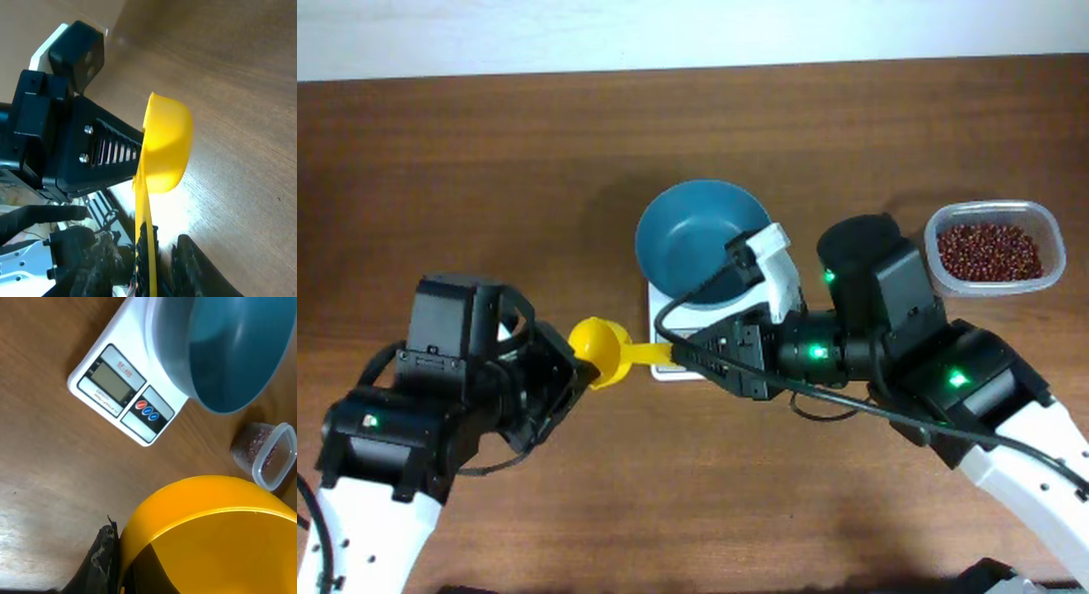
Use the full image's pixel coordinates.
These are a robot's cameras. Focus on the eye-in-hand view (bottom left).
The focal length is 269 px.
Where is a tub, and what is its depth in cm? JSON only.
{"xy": [277, 458], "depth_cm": 59.1}
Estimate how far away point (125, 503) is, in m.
0.411
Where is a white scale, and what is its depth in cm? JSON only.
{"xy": [111, 380], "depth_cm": 28.4}
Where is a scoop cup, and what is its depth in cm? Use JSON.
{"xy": [234, 536], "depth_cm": 9.3}
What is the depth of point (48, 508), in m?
0.327
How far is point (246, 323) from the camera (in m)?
0.317
